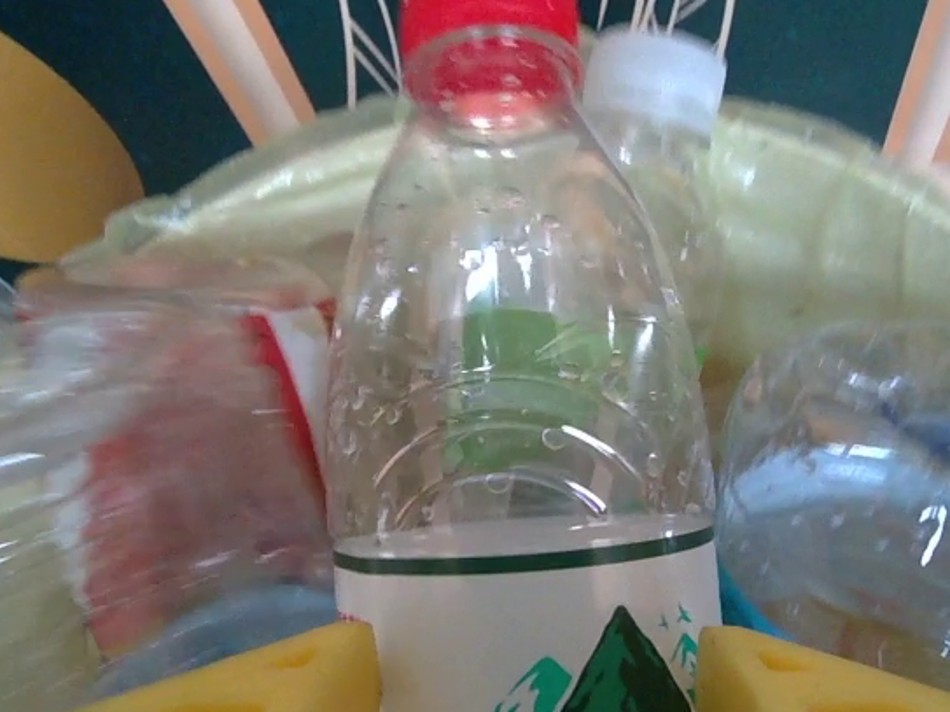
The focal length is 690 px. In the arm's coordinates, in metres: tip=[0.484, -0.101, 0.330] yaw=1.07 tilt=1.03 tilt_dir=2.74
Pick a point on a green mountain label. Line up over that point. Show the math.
Green mountain label: pixel (614, 704)
Where the gripper would land: (537, 658)
Gap right in the image ~ 0.010 m
Gap up in the image ~ -0.006 m
Image right, in the arm's axes = (cos(yaw), sin(yaw)) = (cos(1.07), sin(1.07)) = (0.480, 0.877)
Image up, in the arm's axes = (-sin(yaw), cos(yaw)) = (-0.877, 0.480)
Move = gap right * image right + gap up * image up = 0.010 * (0.480, 0.877) + (-0.006) * (-0.877, 0.480) = (0.010, 0.006) m
Target = tip + move = (0.484, -0.101) + (0.010, 0.006) = (0.494, -0.095) m
Length of the move = sqrt(0.010**2 + 0.006**2) = 0.012 m
Lined up before the move (within 0.02 m)? 0.012 < 0.02, so yes
